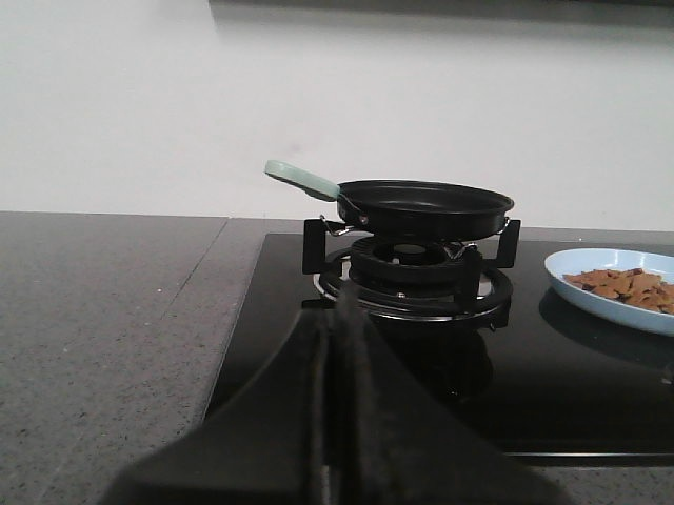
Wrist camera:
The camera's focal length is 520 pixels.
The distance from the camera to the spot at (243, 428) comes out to 68 mm.
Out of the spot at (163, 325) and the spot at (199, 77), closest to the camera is the spot at (163, 325).
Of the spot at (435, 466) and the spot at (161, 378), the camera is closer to the spot at (435, 466).
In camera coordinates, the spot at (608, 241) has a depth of 700 mm.
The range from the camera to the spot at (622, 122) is 733 mm.
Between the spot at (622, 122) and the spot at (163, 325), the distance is 670 mm.
